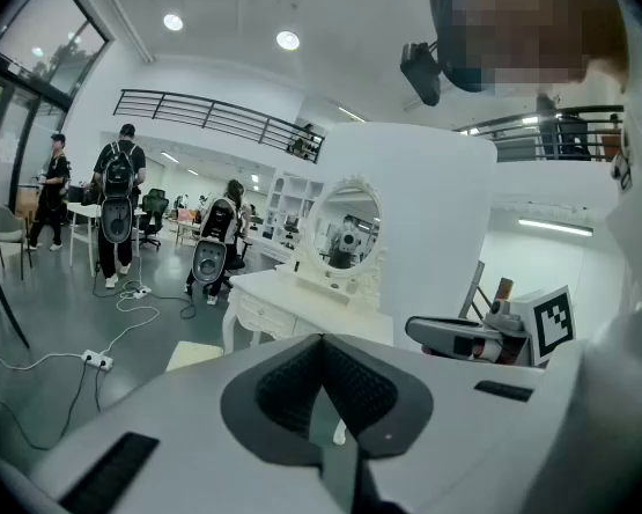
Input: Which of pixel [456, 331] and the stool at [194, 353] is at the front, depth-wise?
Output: pixel [456, 331]
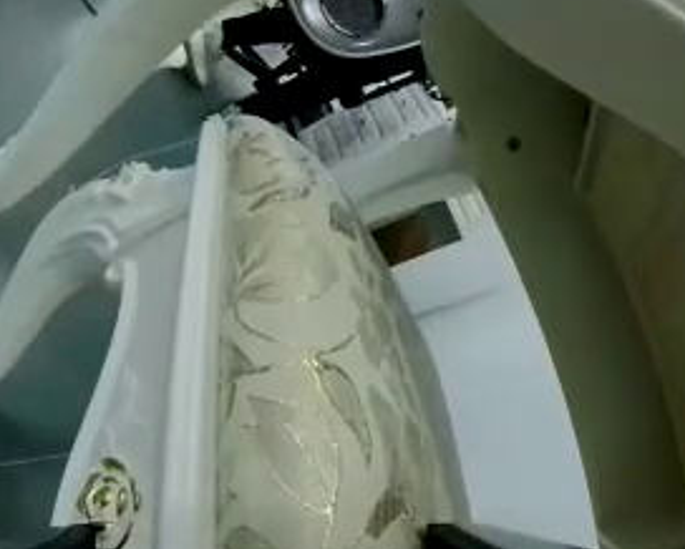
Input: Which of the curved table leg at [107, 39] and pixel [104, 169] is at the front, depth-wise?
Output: the curved table leg at [107, 39]
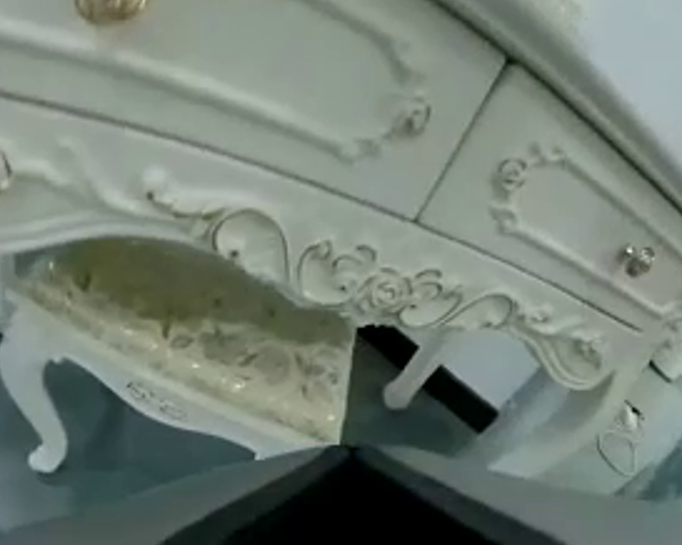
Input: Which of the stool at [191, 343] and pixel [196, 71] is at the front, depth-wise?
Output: pixel [196, 71]
